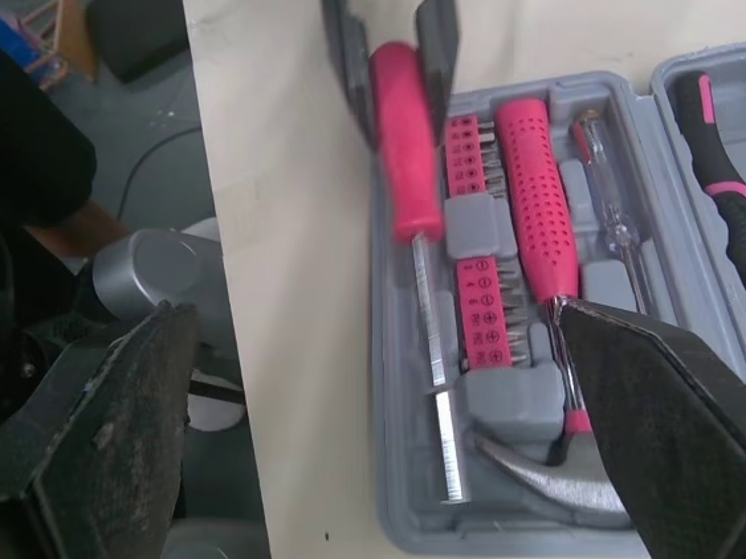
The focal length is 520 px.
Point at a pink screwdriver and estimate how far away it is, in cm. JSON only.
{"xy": [404, 130], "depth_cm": 20.1}
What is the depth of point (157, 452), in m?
0.075
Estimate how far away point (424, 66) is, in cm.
20.4
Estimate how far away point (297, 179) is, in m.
0.293
